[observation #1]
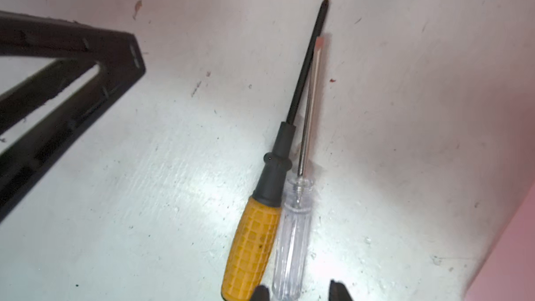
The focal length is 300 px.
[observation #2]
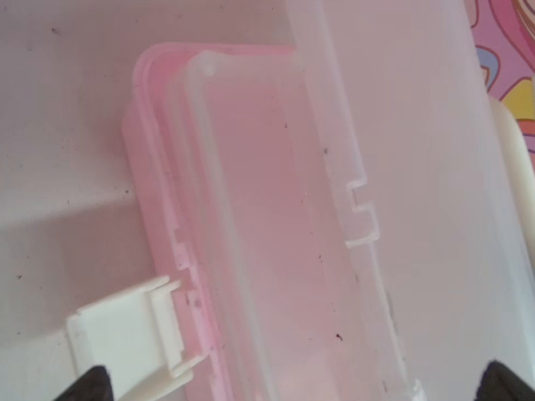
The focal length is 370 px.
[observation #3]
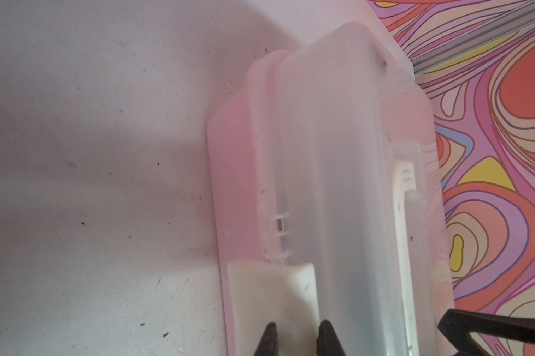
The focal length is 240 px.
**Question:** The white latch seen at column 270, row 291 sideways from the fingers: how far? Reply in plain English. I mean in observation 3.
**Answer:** 1.0 cm left or so.

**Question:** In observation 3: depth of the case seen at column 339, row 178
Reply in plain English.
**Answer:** That's 10.9 cm.

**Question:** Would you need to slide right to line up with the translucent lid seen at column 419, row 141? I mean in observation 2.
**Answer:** yes

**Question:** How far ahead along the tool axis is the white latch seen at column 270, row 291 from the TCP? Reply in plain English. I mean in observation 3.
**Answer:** 1.2 cm ahead.

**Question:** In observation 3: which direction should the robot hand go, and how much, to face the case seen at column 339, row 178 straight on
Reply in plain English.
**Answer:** 2.2 cm right and 4.8 cm up.

